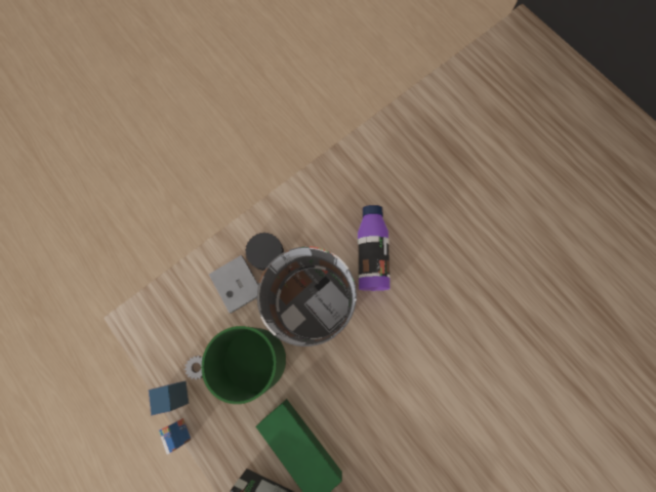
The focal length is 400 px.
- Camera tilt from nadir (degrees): 13 deg
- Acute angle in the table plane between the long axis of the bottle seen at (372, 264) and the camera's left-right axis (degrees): 90 deg
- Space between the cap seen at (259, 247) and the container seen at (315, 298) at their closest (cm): 2.2 centimeters
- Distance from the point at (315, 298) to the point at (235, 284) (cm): 11.7 centimeters
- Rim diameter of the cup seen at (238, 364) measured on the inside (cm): 8.3 centimeters
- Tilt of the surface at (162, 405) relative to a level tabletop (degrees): 0 deg
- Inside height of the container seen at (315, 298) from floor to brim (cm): 10.5 centimeters
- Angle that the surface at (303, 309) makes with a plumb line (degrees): 90 deg
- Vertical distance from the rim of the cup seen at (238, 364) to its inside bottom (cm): 8.4 centimeters
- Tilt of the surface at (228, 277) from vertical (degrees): 90 deg
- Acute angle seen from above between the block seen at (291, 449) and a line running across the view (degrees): 50 deg
